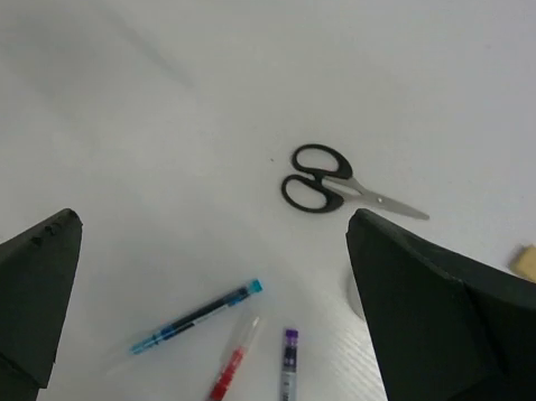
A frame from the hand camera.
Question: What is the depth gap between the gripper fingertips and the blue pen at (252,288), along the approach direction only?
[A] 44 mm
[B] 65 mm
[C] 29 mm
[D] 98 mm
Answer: B

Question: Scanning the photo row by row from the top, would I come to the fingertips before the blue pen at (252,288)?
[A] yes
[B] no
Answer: A

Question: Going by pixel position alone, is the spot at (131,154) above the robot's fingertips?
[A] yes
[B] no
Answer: A

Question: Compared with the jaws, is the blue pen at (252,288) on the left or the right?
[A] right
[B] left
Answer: A

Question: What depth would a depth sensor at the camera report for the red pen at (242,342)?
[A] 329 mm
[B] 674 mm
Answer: A

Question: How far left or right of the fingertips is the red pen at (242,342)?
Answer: Right by 20 mm

